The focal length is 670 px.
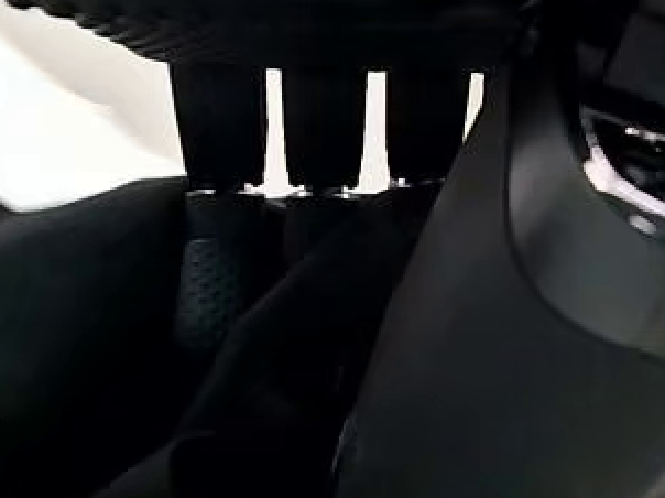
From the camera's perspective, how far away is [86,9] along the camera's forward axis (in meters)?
0.071

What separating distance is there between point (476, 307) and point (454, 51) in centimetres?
3.1

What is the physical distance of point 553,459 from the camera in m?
0.069

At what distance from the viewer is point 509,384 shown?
0.212ft

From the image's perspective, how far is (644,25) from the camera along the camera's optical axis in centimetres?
5.2

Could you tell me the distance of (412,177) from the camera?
0.384 ft

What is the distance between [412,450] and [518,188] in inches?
1.33

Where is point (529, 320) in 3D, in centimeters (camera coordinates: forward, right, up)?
(6.0, 1.8, -0.6)

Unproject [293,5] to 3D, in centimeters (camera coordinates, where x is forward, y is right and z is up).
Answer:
(6.7, -0.4, 2.5)

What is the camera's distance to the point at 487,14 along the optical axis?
65 millimetres

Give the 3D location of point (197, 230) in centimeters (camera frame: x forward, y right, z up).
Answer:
(12.0, -2.4, 0.4)

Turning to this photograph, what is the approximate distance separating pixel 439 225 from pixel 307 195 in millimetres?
55

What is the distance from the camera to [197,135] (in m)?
0.116

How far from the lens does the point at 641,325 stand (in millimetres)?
55

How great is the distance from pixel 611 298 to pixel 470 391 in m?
0.019

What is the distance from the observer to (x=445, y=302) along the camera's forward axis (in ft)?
0.214

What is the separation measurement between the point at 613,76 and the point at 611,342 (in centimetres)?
2.3
